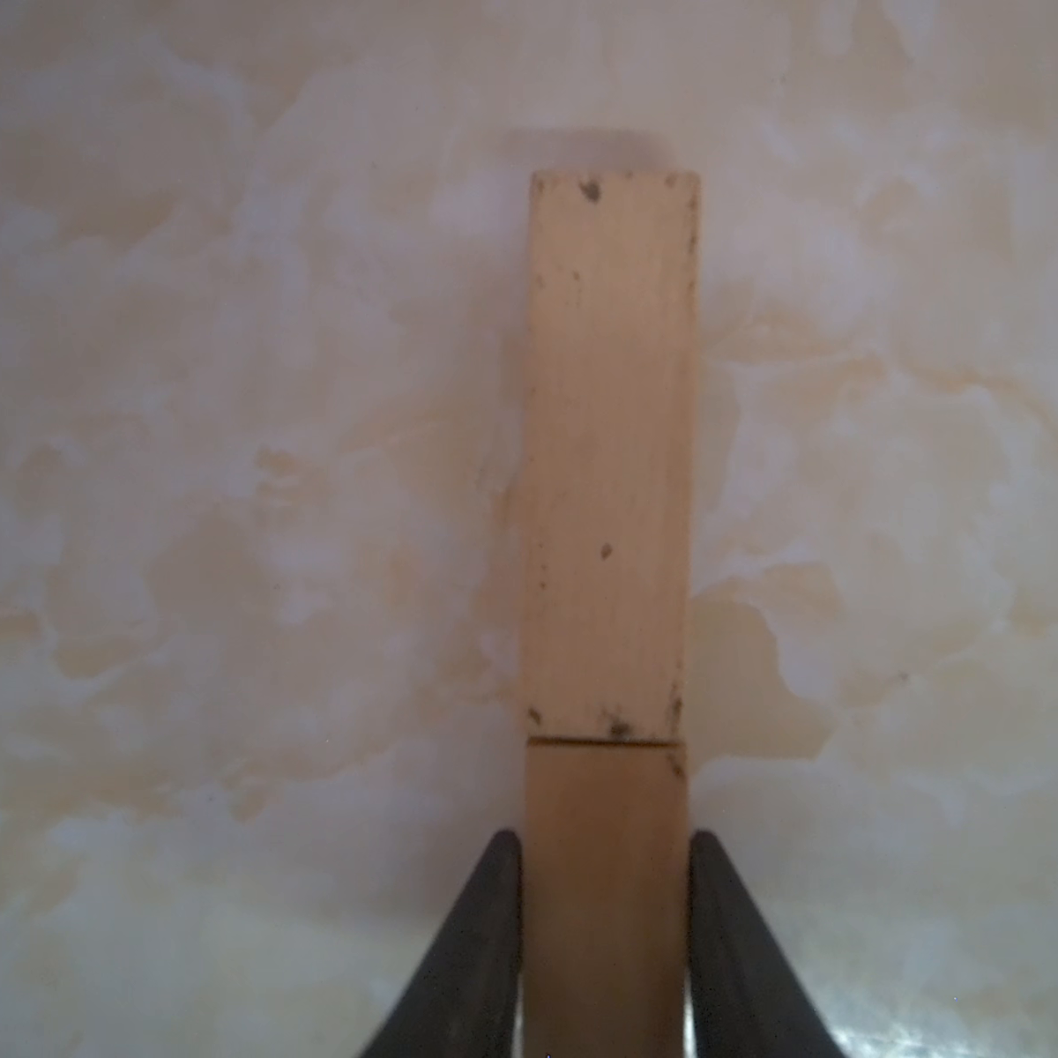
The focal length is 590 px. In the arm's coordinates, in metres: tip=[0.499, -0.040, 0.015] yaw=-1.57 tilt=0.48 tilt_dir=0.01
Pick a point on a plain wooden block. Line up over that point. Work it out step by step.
Plain wooden block: pixel (606, 917)
Spot straight below the gripper: (606, 859)
Offset right in the image ~ 0.000 m
Offset up in the image ~ 0.001 m
Image right, in the arm's axes = (cos(yaw), sin(yaw)) = (cos(-1.57), sin(-1.57)) = (0.001, -1.000)
Image up, in the arm's axes = (-sin(yaw), cos(yaw)) = (1.000, 0.001)
Move = offset right * image right + offset up * image up = 0.000 * (0.001, -1.000) + 0.001 * (1.000, 0.001) = (0.001, 0.000) m
Goal = tip + move = (0.499, -0.040) + (0.001, 0.000) = (0.500, -0.040) m
Distance to move = sqrt(0.001**2 + 0.000**2) = 0.001 m
Lined up before the move (within 0.02 m)? 0.001 < 0.02, so yes
